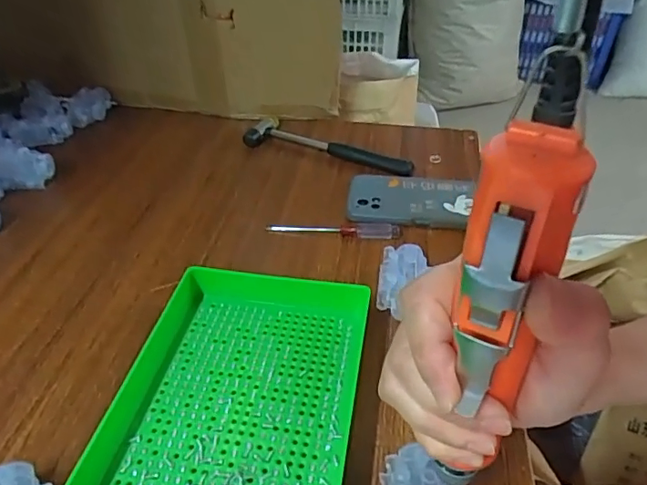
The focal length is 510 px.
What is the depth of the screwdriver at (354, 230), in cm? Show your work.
Opposite edges: (268, 231), (400, 231)
Physical size across the view ~ 13.1 cm
Size in pixels = 400 - 268 = 132 px
Depth = focal length * physical size / size in pixels = 510 * 13.1 / 132 = 50.6 cm
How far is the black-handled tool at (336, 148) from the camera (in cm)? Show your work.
Opposite edges: (245, 132), (414, 164)
Physical size across the view ~ 21.0 cm
Size in pixels = sqrt((414 - 245)**2 + (164 - 132)**2) = 172 px
Depth = focal length * physical size / size in pixels = 510 * 21.0 / 172 = 62.3 cm
